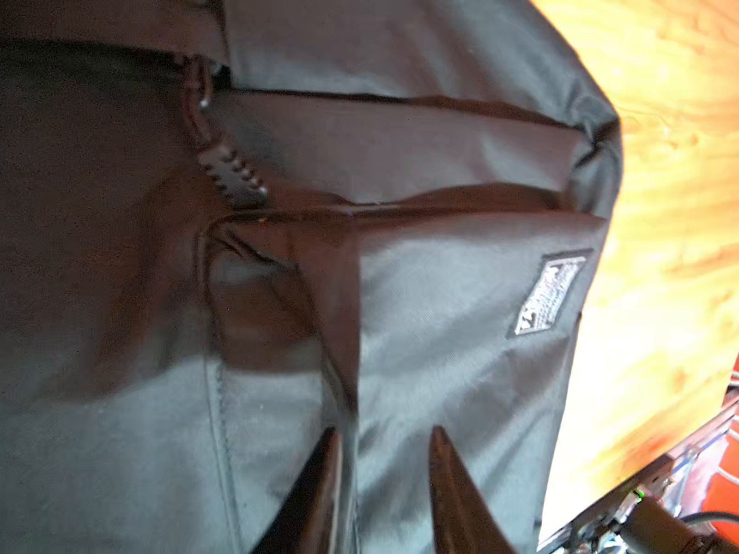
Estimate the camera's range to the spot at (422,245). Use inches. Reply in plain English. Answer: From the viewpoint of this photo, the spot at (422,245) is 4.4 in away.
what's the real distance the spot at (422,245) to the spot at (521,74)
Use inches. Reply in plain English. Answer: Straight-line distance, the spot at (422,245) to the spot at (521,74): 3.6 in.
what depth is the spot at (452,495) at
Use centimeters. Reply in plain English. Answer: The spot at (452,495) appears at a camera distance of 6.9 cm.
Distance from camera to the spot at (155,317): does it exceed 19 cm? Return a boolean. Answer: false
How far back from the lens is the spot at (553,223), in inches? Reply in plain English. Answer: The camera sees the spot at (553,223) at a depth of 5.5 in.
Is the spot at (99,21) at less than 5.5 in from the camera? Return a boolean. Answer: true
